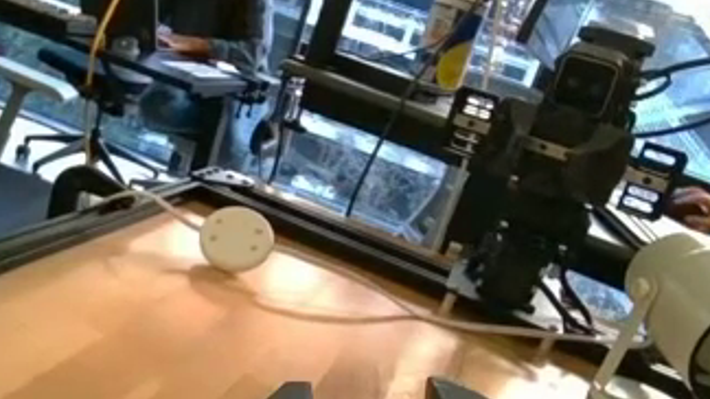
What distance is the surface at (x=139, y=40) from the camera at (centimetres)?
223.6cm.
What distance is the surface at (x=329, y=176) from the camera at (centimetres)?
252.1cm.
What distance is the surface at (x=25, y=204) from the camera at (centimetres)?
156.3cm.
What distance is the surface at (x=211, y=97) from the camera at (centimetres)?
232.4cm.
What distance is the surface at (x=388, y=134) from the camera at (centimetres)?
115.9cm.
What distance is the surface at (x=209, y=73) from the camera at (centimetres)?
232.5cm.
